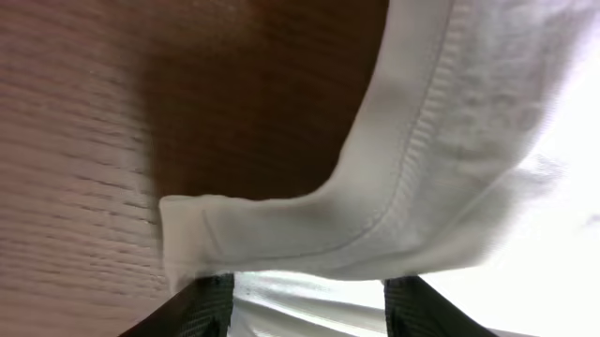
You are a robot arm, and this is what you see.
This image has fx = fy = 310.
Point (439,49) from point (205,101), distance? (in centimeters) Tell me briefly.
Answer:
5.9 centimeters or so.
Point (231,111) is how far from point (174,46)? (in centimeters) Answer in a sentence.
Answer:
It's about 1.9 centimeters.
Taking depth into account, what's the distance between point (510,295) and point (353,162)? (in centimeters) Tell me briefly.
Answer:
Around 9.1 centimeters, point to point.
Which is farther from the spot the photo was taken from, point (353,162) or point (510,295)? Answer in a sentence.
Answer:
The more distant is point (510,295).
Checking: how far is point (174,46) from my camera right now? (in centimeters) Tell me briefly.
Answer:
Close to 7.0 centimeters.
